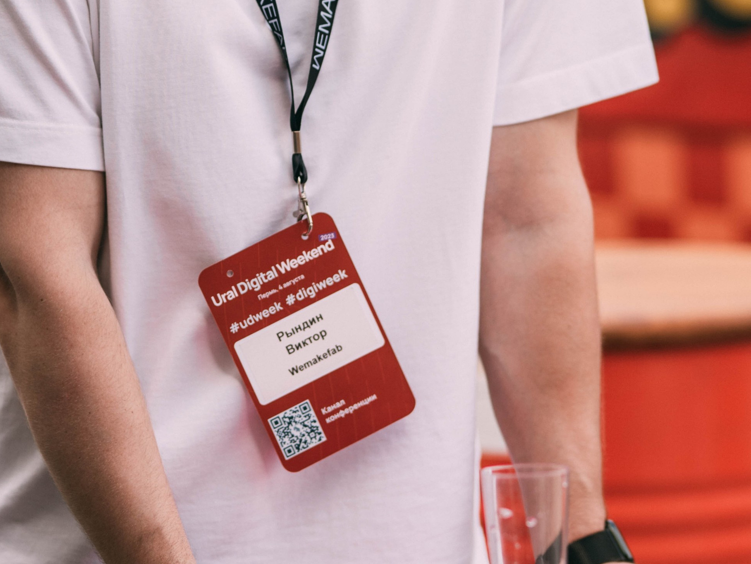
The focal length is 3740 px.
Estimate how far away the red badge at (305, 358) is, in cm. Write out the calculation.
Opposite edges: (260, 241), (354, 443)
True span ≈ 14.8 cm
Apparent span = √((354 − 260)² + (443 − 241)²) = 223 px
Depth = focal length × true span ÷ apparent span = 3740 × 14.8 ÷ 223 = 248.2 cm
